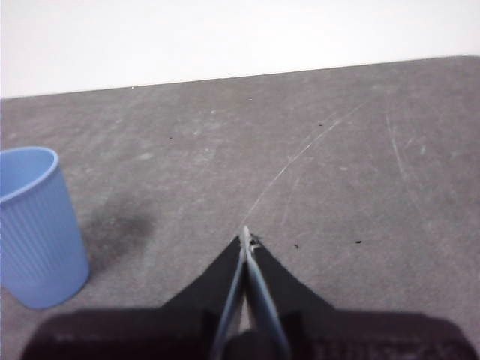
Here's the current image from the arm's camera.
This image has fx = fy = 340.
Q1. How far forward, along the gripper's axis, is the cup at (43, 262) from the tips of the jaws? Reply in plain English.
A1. Something like 3.6in.

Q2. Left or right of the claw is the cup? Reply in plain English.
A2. Hmm, left.

